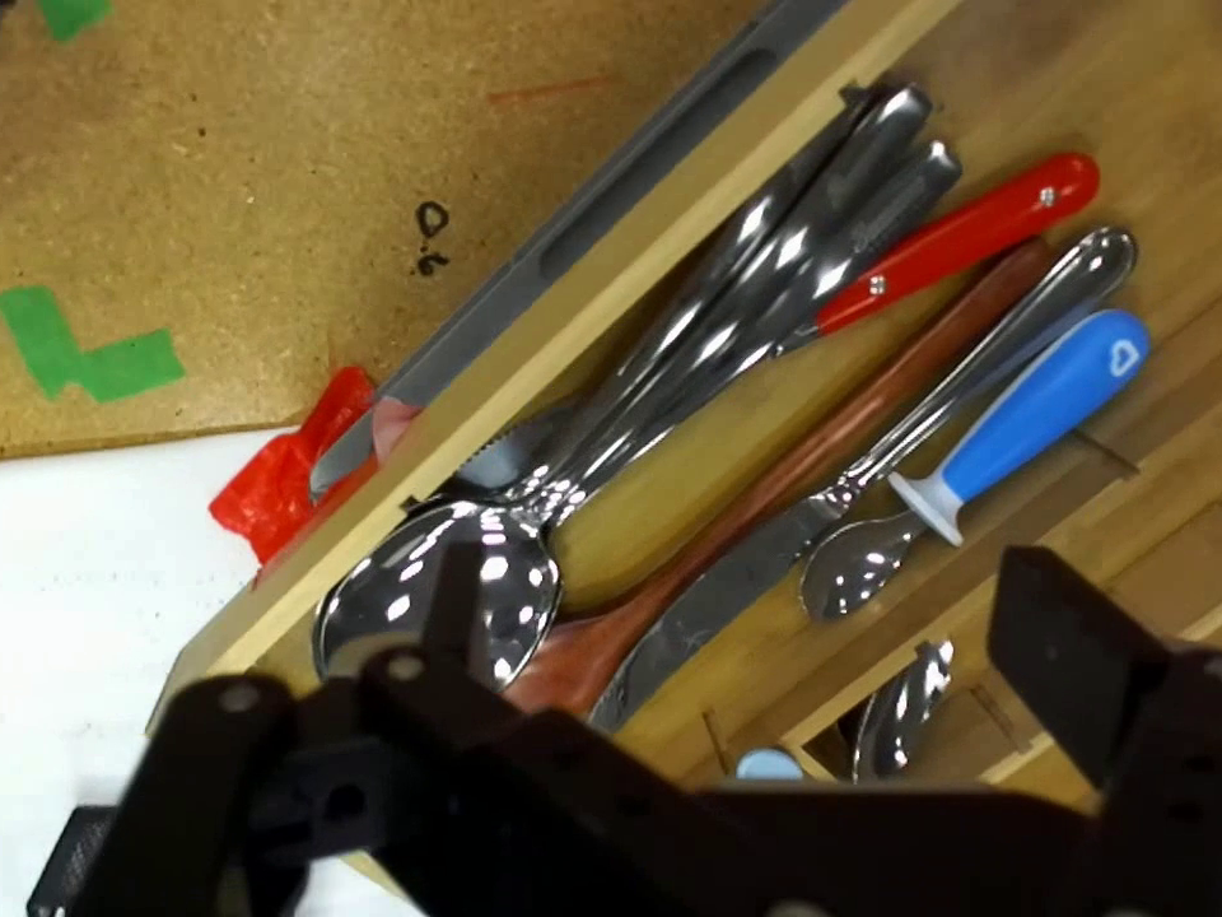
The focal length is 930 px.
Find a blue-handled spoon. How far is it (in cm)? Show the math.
Location: (1090, 361)
Endpoints: (806, 608), (1144, 329)
Size in the image = sqrt((1144 - 806)^2 + (608 - 329)^2) = 438 px
Real size ≈ 12.3 cm
Depth = focal length * real size / size in the image = 930 * 12.3 / 438 = 26.1 cm
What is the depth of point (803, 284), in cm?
25.1
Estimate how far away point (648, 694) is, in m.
0.304
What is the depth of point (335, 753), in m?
0.110
